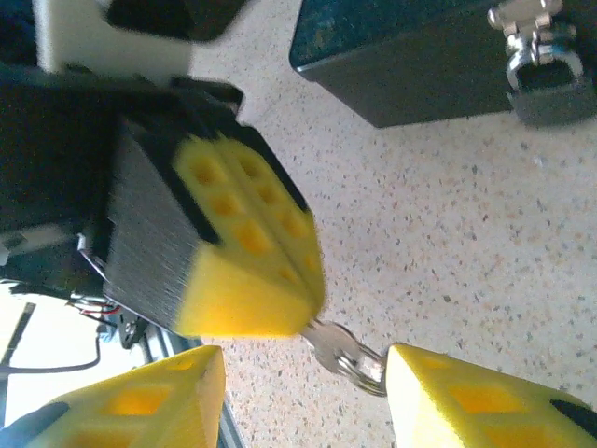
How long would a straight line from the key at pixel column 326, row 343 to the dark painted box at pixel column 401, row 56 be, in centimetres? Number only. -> 13.8
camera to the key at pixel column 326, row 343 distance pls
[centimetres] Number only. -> 11.4
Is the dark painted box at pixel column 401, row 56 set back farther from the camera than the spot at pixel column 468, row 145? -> No.
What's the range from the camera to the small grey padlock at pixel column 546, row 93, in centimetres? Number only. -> 15.7
